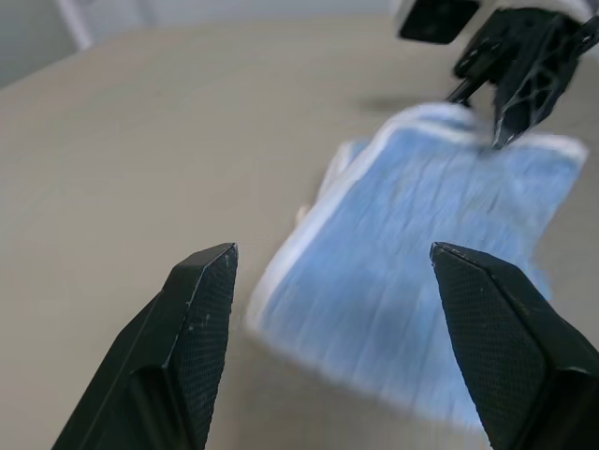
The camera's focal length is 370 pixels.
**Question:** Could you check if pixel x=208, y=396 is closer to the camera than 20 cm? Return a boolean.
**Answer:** True

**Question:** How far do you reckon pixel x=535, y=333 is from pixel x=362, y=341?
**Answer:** 8.7 cm.

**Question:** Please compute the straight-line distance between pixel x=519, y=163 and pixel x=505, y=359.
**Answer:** 17.1 cm.

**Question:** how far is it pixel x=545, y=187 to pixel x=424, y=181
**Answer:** 6.4 cm.

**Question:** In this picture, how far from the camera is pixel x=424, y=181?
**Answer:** 19.8 cm.

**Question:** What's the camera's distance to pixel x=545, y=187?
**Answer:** 19.5 cm.

